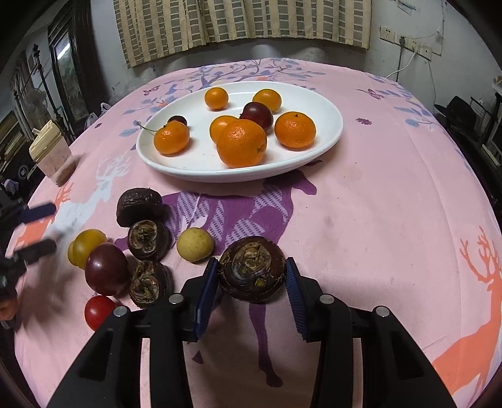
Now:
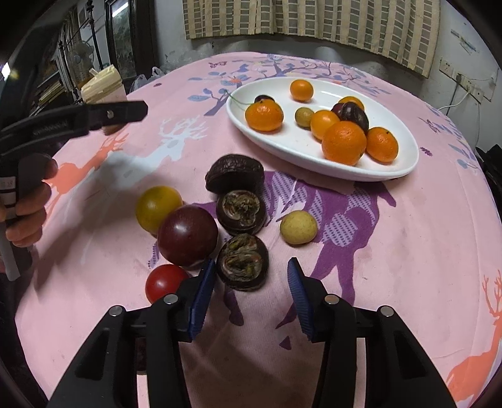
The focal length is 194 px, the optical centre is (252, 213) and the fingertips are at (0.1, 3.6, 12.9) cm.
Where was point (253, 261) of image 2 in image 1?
[151, 284]
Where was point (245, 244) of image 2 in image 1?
[145, 270]
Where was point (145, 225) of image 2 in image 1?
[79, 265]
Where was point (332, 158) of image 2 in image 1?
[228, 164]
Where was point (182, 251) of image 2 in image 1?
[103, 284]
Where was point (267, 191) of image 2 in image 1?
[173, 213]
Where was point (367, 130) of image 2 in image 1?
[273, 120]
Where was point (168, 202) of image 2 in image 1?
[91, 243]
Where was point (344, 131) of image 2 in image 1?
[232, 132]
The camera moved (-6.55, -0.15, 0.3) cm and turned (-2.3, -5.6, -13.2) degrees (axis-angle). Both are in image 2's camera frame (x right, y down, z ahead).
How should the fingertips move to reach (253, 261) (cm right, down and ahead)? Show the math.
Match in image 1: (151, 284)
Lens distortion: too large to triangulate
Depth ≈ 11.5 cm
Right of the camera = (x − centre x) × depth ÷ focal length = (253 − 252) × 11.5 ÷ 194 = 0.1 cm
Down from the camera = (y − centre y) × depth ÷ focal length = (261 − 213) × 11.5 ÷ 194 = 2.8 cm
From the fingertips = (right, down, depth) − fingertips = (0.1, 2.8, 11.5) − (0.1, 3.6, 12.9) = (0.0, -0.8, -1.4) cm
If I closed now, would that point be between the fingertips? maybe
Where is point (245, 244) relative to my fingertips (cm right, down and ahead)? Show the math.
Match in image 1: (145, 270)
Lens distortion: too large to triangulate
Depth ≈ 12.1 cm
Right of the camera = (x − centre x) × depth ÷ focal length = (245 − 252) × 12.1 ÷ 194 = -0.4 cm
Down from the camera = (y − centre y) × depth ÷ focal length = (244 − 213) × 12.1 ÷ 194 = 1.9 cm
From the fingertips = (right, down, depth) − fingertips = (-0.4, 1.9, 12.1) − (0.1, 3.6, 12.9) = (-0.5, -1.7, -0.8) cm
If I closed now, would that point be between the fingertips? no
